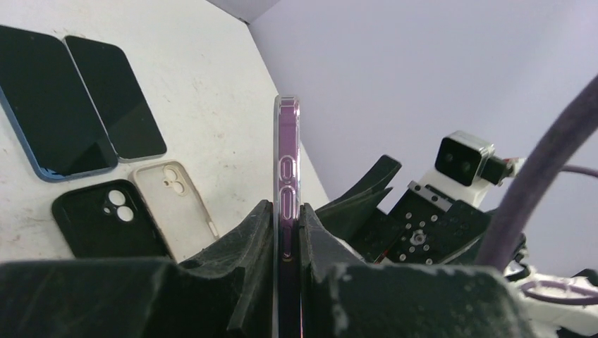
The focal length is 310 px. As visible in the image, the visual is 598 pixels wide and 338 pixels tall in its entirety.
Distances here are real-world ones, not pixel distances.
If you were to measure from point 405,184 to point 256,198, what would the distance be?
424 millimetres

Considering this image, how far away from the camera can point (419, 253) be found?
0.286 metres

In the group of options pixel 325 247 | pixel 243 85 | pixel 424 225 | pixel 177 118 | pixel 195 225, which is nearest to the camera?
pixel 325 247

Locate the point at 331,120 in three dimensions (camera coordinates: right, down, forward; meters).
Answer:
(0.090, -0.139, 0.817)

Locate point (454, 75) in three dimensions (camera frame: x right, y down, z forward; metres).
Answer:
(0.366, -0.227, 0.706)

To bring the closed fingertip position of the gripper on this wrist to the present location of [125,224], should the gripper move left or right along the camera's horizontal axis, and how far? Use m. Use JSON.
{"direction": "left", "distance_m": 0.160}

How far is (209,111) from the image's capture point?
1.631ft

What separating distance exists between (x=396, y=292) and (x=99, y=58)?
0.412m

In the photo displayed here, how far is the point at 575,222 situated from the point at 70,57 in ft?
3.155

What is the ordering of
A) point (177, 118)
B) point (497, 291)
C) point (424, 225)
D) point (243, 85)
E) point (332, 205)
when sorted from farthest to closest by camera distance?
point (243, 85) > point (177, 118) > point (424, 225) > point (332, 205) > point (497, 291)

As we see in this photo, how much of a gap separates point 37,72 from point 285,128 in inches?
11.35

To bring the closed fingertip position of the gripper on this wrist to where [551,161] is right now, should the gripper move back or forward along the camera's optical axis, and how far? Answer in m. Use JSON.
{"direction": "back", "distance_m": 0.064}

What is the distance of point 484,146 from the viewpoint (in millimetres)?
276

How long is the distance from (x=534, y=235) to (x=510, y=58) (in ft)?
1.345

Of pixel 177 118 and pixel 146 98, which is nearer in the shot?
pixel 146 98

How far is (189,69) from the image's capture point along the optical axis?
50.1cm

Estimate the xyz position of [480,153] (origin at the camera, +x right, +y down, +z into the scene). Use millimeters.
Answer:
(163, -17, 269)

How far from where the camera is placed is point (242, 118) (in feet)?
1.909

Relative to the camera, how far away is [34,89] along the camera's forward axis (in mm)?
268

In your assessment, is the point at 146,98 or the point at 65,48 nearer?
the point at 65,48

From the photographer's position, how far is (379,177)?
1.003 feet

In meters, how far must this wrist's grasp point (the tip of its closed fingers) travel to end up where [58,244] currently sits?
0.210

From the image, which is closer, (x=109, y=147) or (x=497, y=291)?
(x=497, y=291)

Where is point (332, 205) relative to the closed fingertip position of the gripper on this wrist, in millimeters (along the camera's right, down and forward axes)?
(36, 12, 118)

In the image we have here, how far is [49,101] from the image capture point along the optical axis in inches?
10.77

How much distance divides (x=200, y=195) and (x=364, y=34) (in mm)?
610

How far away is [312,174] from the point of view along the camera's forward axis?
0.767 meters
